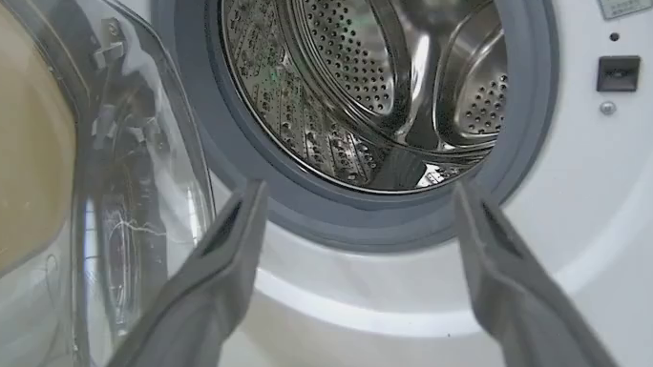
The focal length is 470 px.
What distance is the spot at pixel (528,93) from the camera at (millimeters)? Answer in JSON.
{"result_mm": 294}

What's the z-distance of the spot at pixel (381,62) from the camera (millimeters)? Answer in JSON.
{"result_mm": 725}

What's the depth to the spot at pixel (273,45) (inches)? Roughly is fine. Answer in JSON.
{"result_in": 27}

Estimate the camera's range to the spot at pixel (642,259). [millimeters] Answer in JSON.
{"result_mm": 299}

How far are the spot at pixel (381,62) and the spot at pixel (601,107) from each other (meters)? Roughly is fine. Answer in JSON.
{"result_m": 0.48}

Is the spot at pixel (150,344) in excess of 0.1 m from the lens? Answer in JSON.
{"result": false}

